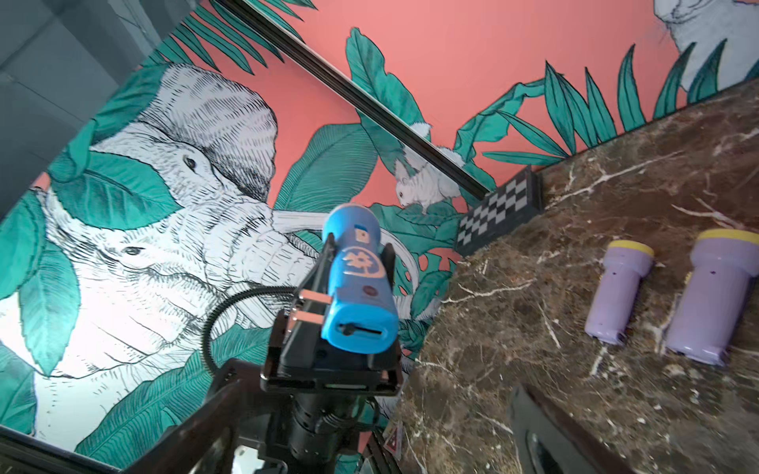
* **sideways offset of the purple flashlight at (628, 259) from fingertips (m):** 0.31 right
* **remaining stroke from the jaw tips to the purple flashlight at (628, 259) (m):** 0.23
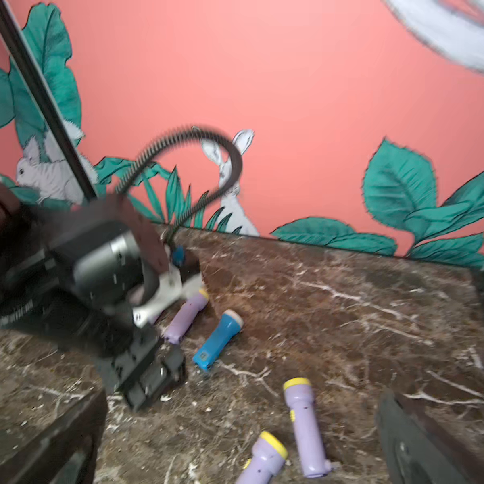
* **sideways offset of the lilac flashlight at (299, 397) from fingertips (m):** 0.09 right
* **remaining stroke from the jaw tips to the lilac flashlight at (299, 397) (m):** 0.23
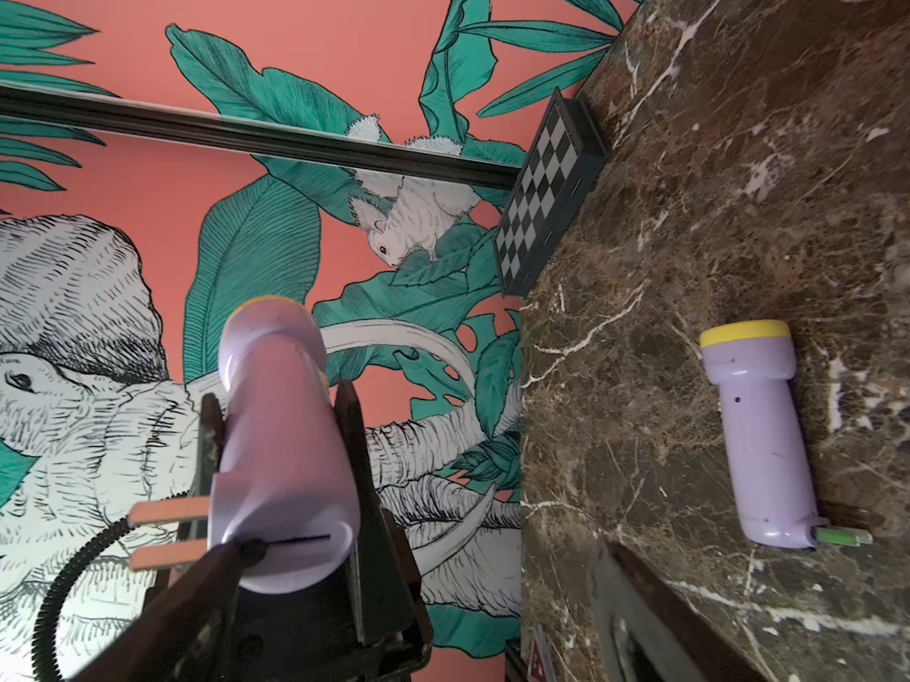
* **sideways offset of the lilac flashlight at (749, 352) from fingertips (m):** 0.20 right
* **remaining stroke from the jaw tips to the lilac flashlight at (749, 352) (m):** 0.15
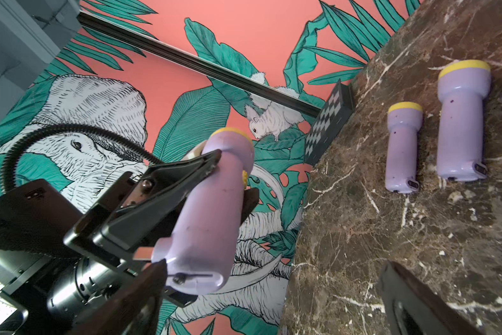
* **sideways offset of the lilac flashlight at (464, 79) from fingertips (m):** 0.21 right
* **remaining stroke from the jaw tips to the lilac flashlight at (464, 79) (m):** 0.18
